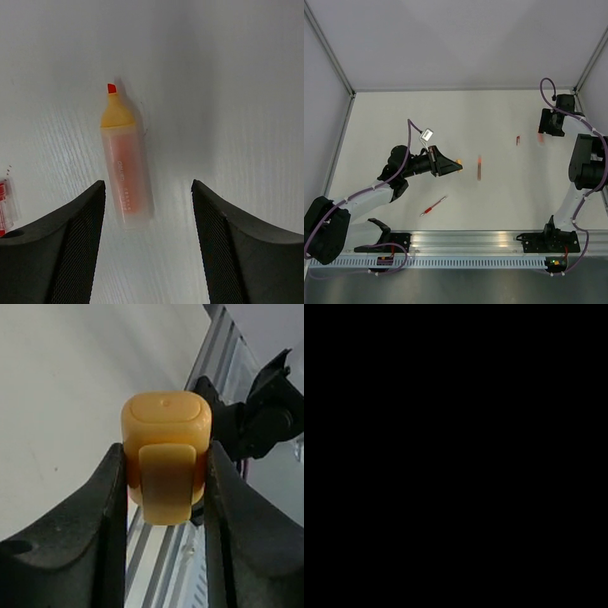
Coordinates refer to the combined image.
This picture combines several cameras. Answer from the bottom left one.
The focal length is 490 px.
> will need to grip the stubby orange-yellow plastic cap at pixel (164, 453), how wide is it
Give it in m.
The width across the stubby orange-yellow plastic cap at pixel (164, 453) works out to 0.021 m.
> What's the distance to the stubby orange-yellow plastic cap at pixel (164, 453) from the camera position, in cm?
In camera coordinates, the stubby orange-yellow plastic cap at pixel (164, 453) has a depth of 12.7 cm.
